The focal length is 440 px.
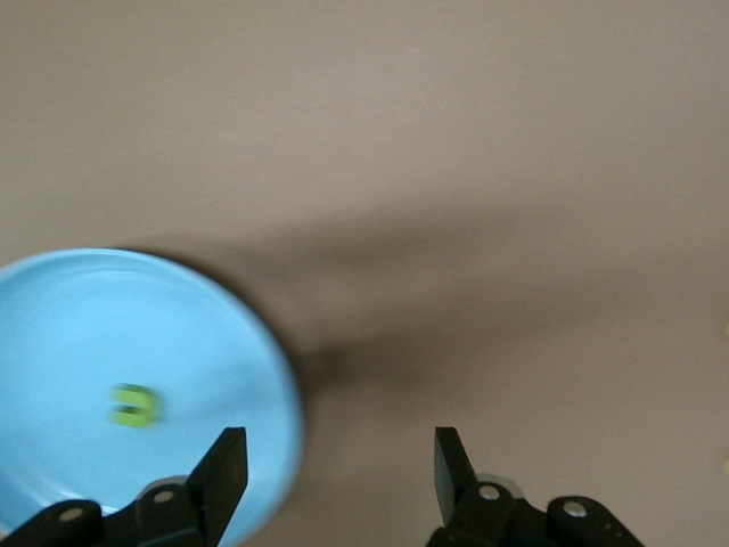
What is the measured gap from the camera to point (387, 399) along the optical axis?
10.71 inches

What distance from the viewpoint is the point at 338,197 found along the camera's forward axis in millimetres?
245

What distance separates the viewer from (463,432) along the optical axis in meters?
0.279

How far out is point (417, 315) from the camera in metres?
0.261

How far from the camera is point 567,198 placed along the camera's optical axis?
0.815 ft

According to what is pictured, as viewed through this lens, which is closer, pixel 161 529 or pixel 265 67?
pixel 161 529

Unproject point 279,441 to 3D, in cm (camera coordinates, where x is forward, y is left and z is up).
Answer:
(25.6, 5.1, -9.5)

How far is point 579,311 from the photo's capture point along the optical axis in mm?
264

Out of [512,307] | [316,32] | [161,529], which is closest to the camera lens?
[161,529]

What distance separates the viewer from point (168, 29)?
0.223m

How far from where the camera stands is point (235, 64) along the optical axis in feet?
0.747

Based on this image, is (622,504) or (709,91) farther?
(622,504)

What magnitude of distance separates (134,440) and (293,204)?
17.2cm

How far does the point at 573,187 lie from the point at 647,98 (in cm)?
6.0

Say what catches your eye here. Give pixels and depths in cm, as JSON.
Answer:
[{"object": "blue plate", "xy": [68, 331], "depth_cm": 24.9}]

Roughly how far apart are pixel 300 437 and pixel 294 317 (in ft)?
0.257

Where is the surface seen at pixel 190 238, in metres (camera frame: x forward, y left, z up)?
(0.246, 0.099, 0.022)

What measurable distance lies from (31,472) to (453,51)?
0.343 m
